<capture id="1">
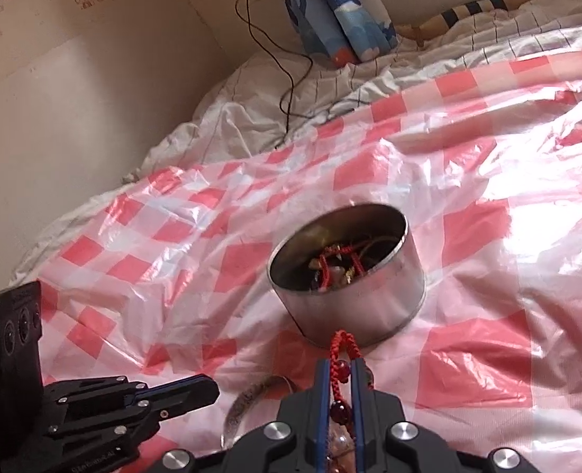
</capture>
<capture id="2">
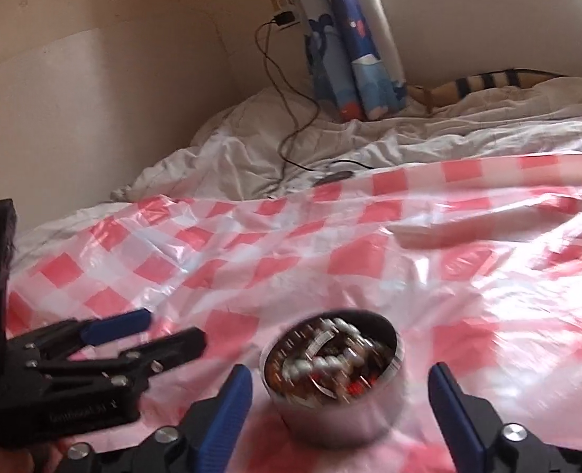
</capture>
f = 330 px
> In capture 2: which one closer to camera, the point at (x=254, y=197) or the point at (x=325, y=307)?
The point at (x=325, y=307)
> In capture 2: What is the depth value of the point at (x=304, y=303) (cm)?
31.3 cm
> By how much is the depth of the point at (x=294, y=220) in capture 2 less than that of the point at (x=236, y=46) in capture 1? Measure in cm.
53.1 cm
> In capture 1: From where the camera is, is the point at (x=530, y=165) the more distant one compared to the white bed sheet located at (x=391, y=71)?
No
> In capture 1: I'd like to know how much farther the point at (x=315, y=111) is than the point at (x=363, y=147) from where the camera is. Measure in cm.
31.7 cm
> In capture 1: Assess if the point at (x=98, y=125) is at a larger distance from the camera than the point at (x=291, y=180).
Yes
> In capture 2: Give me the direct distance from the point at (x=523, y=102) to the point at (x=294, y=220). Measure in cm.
58.3 cm
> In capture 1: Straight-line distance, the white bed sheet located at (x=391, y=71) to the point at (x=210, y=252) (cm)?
54.9 cm
